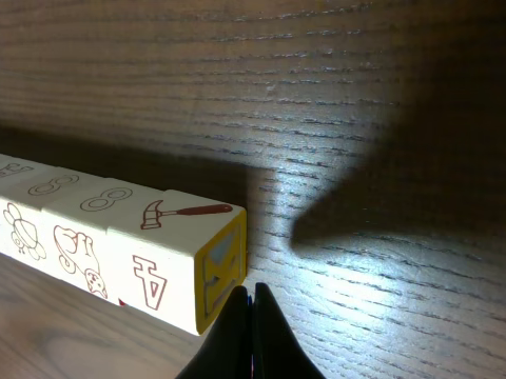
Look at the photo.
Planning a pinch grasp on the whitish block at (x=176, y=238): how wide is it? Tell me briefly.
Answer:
Just about 0.044 meters.
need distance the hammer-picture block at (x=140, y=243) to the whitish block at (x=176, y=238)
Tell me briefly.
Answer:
About 0.010 meters apart.
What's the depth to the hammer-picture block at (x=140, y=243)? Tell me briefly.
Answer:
Somewhere near 0.092 meters.
